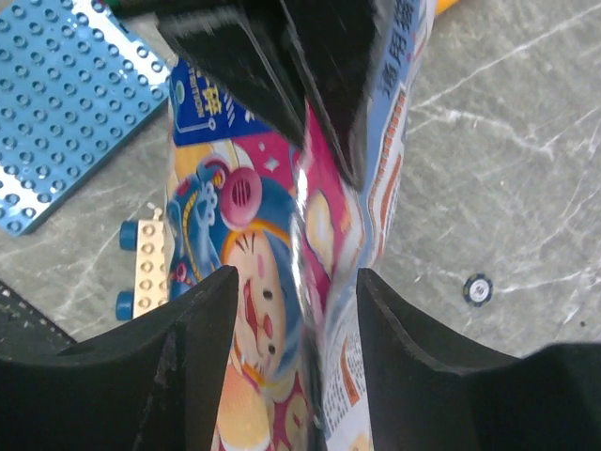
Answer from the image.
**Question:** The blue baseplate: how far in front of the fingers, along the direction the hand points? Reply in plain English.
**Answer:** The blue baseplate: 20.6 cm.

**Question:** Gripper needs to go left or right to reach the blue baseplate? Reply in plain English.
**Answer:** Left, that's it.

